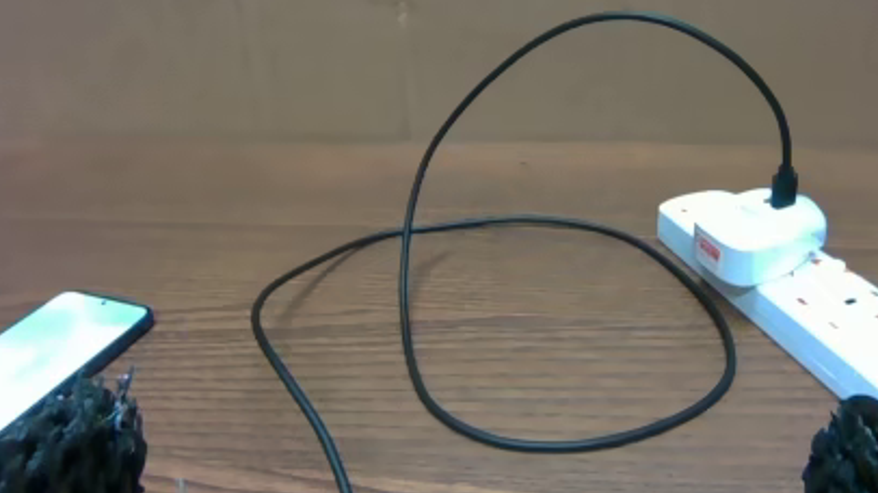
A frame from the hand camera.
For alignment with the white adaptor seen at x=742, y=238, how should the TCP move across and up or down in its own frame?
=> The alignment correction needed for the white adaptor seen at x=742, y=238 in the gripper frame is 13.2 centimetres right and 11.7 centimetres down.
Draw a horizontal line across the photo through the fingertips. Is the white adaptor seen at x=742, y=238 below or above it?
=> The white adaptor seen at x=742, y=238 appears above the fingertips in the photo.
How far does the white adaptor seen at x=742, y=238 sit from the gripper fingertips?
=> The white adaptor seen at x=742, y=238 lies roughly 31.1 centimetres from the fingertips.
